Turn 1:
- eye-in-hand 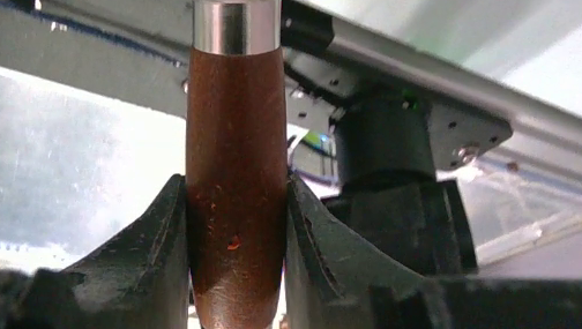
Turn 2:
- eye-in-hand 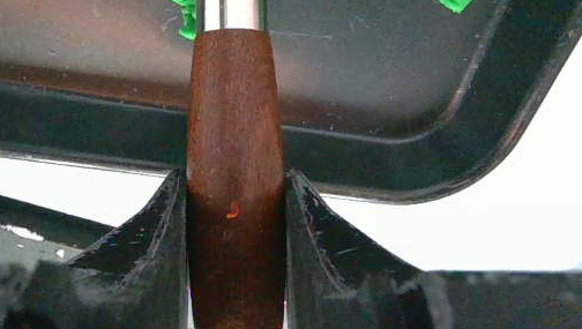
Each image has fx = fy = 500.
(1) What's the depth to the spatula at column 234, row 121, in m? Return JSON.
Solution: {"result_m": 0.122}
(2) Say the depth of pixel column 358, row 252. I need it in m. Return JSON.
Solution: {"result_m": 0.089}
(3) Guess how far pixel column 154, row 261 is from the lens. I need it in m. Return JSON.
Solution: {"result_m": 0.083}
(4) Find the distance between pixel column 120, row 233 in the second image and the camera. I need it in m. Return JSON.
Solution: {"result_m": 0.096}
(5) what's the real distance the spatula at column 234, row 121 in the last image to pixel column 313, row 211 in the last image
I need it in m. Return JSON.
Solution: {"result_m": 0.031}
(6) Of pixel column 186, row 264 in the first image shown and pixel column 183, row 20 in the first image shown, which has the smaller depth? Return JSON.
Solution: {"result": "pixel column 186, row 264 in the first image shown"}
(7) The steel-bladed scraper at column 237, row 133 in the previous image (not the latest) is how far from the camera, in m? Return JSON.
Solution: {"result_m": 0.115}
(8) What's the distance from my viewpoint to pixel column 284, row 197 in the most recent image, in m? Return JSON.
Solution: {"result_m": 0.127}
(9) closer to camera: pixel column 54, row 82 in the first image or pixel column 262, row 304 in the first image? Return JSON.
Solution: {"result": "pixel column 262, row 304 in the first image"}
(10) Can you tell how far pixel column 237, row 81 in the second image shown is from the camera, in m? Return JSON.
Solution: {"result_m": 0.124}
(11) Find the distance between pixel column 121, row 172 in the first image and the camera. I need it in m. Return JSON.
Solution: {"result_m": 0.438}
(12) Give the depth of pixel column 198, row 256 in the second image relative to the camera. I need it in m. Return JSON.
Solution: {"result_m": 0.121}
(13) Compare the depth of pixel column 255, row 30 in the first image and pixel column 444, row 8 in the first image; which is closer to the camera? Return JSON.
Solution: {"result": "pixel column 255, row 30 in the first image"}
